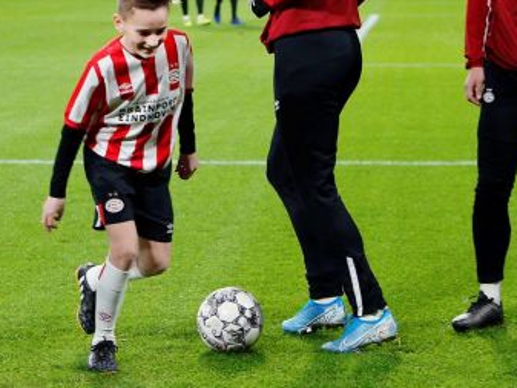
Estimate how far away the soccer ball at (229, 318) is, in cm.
538.3
